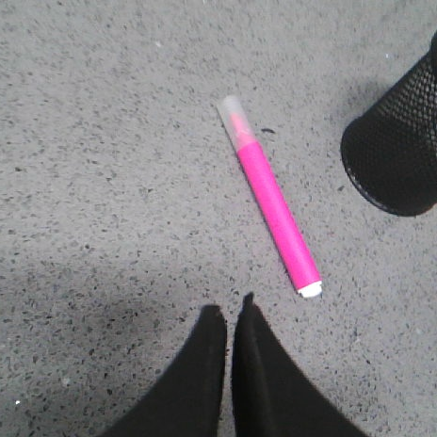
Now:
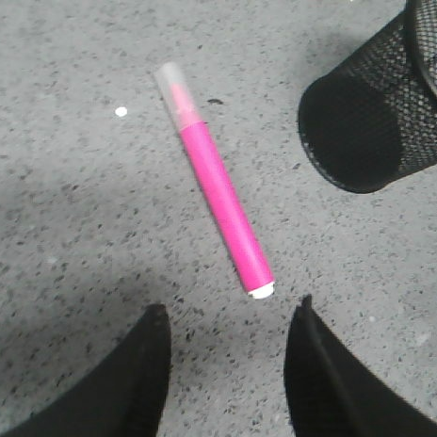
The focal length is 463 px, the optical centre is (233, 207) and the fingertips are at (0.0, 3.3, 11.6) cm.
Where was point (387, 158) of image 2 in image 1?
[426, 183]
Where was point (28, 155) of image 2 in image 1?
[114, 162]
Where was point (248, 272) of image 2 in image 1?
[297, 272]
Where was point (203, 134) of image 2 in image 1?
[258, 152]
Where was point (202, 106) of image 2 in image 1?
[256, 133]
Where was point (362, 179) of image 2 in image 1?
[403, 202]
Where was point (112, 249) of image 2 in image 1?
[178, 242]
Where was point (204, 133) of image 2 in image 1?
[259, 151]
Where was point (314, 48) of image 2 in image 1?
[354, 93]
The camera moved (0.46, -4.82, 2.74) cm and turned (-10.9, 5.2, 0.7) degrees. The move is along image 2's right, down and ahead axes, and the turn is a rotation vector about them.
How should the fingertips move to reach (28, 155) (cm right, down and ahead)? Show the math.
In image 1: (114, 162)
Lens distortion: small
Corrected for the turn = (114, 162) rotated by (10.9, -5.2, -0.7) degrees = (61, 69)
Disparity in y = 69 - 155 = -86 px
Pixels from centre = 69 - 207 = -138 px
Depth = (focal length × move down - pixels from centre × move ahead) / disparity = (463 × (-4.82) - (-138) × 2.74) / (-86) = (-2231.66 - (-378.12)) / (-86) = -1853.54 / (-86) = 21.6 cm
Right of the camera = (x - centre x) × depth / focal length = (28 - 233) × 21.6 / 463 = -9.6 cm
Down from the camera = (y - centre y) × depth / focal length = (155 - 207) × 21.6 / 463 = -2.4 cm
Offset = (right, down, depth) - fingertips = (-9.6, -2.4, 21.6) - (0.0, 3.3, 11.6) = (-9.6, -5.7, 10.0) cm
Would closing now pinch that exact spot? no
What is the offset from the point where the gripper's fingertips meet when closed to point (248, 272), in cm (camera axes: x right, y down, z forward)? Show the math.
In image 1: (297, 272)
Lens distortion: small
Corrected for the turn = (297, 272) rotated by (10.9, -5.2, -0.7) degrees = (254, 183)
Disparity in y = 183 - 272 = -89 px
Pixels from centre = 183 - 207 = -24 px
Depth = (focal length × move down - pixels from centre × move ahead) / disparity = (463 × (-4.82) - (-24) × 2.74) / (-89) = (-2231.66 - (-65.76)) / (-89) = -2165.9 / (-89) = 24.3 cm
Right of the camera = (x - centre x) × depth / focal length = (248 - 233) × 24.3 / 463 = 0.8 cm
Down from the camera = (y - centre y) × depth / focal length = (272 - 207) × 24.3 / 463 = 3.4 cm
Offset = (right, down, depth) - fingertips = (0.8, 3.4, 24.3) - (0.0, 3.3, 11.6) = (0.8, 0.1, 12.7) cm
Would closing now pinch that exact spot? no
